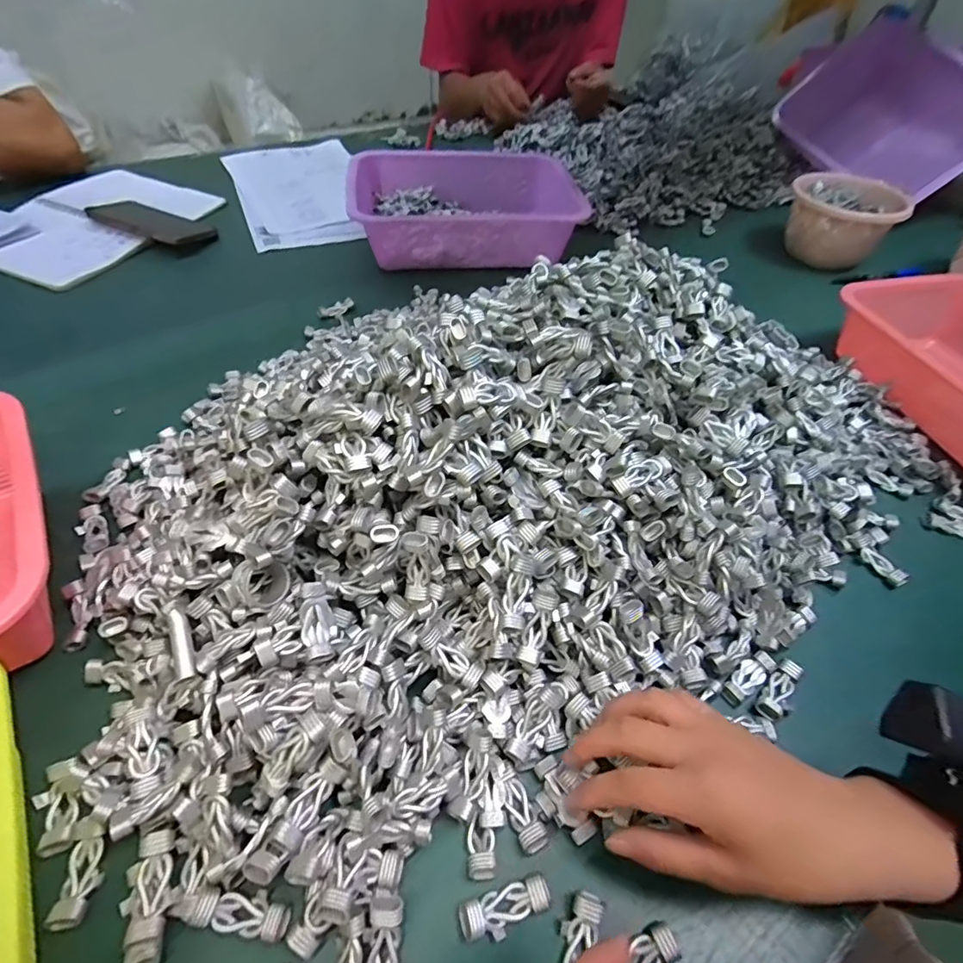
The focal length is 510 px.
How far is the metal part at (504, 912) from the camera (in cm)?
25.1
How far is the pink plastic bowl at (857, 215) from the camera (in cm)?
72.2
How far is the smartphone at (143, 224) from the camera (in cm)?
68.3
